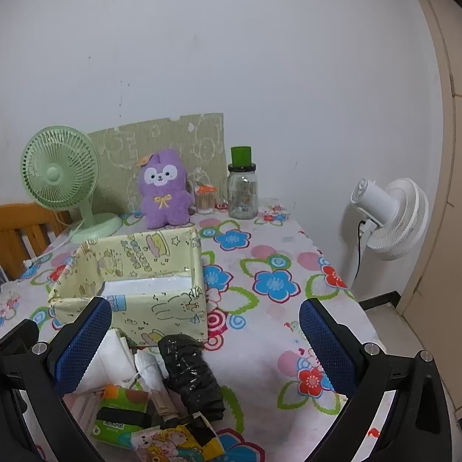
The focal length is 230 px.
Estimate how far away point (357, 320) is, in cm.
26.3
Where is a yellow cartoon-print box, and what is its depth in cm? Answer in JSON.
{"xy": [133, 277], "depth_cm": 38.6}
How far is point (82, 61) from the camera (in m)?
0.475
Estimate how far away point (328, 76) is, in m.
0.522
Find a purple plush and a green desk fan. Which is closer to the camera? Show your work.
Purple plush: pixel (164, 189), depth ≈ 57.3 cm
Green desk fan: pixel (63, 177), depth ≈ 43.8 cm
Comparison: 43.8 < 57.3
Answer: green desk fan
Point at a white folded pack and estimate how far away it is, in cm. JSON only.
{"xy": [112, 362], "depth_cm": 21.0}
